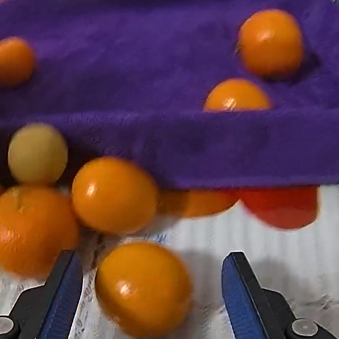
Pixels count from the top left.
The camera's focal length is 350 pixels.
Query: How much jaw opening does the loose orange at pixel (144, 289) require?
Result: Around 3 cm across.
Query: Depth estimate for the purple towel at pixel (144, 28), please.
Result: The camera is 28 cm from the purple towel at pixel (144, 28).
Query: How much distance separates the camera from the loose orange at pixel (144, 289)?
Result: Approximately 11 cm.
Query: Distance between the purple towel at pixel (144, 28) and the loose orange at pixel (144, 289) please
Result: It comes to 23 cm.
